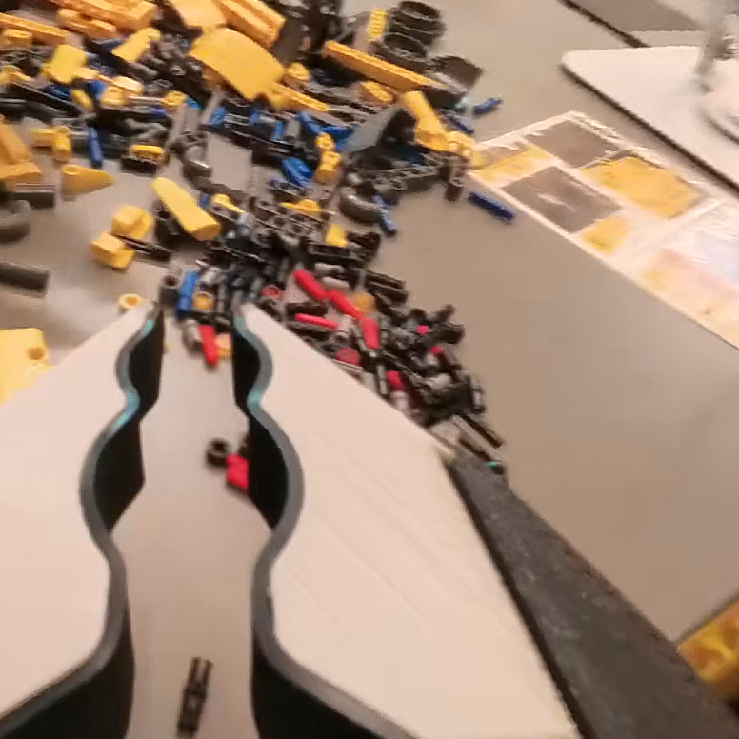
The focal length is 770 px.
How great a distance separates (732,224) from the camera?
17.24 inches

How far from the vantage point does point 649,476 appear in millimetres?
279

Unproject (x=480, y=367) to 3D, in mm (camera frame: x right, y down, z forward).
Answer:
(37, 0, 294)

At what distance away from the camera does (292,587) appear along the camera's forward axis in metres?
0.08

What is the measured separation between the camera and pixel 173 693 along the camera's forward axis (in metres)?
0.17

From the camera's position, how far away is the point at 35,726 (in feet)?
0.20

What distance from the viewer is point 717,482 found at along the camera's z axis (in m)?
0.29

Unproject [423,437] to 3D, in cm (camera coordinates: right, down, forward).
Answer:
(0.6, 0.9, 10.3)

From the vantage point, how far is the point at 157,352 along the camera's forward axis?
126mm

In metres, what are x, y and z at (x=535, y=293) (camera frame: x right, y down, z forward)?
(0.064, -0.030, 0.339)

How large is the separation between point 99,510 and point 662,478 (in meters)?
0.23

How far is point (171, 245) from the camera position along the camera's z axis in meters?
0.29

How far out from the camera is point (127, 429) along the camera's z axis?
97mm
